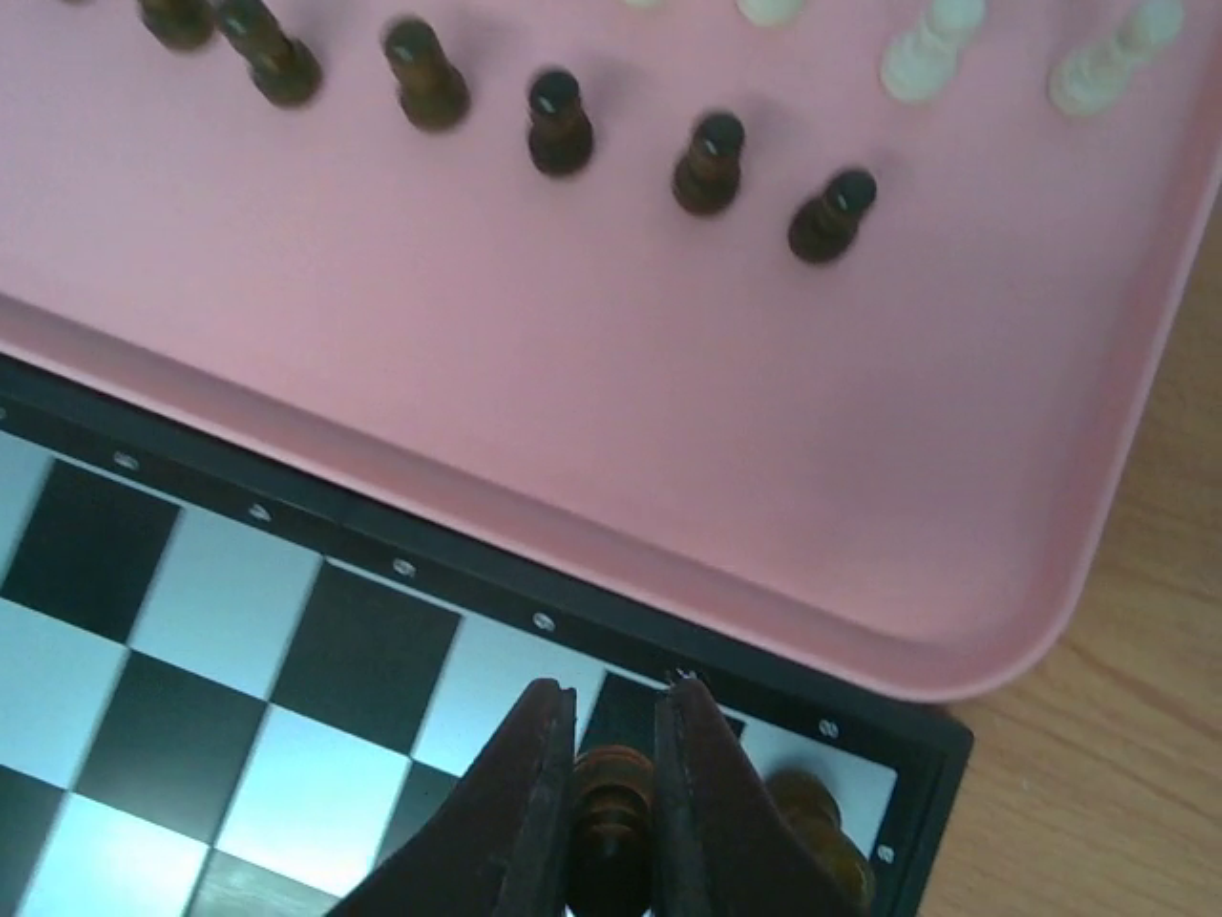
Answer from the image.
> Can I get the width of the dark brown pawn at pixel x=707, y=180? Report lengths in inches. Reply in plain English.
To fit around the dark brown pawn at pixel x=707, y=180, the fingers should spread 0.5 inches.
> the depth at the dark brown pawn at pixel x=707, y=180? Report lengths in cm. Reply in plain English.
The z-distance from the camera to the dark brown pawn at pixel x=707, y=180 is 16.2 centimetres.
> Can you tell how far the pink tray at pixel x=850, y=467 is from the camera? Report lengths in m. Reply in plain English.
From the lens, the pink tray at pixel x=850, y=467 is about 0.173 metres away.
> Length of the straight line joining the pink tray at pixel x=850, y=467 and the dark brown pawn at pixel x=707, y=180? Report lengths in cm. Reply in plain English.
The straight-line distance between the pink tray at pixel x=850, y=467 and the dark brown pawn at pixel x=707, y=180 is 7.2 centimetres.
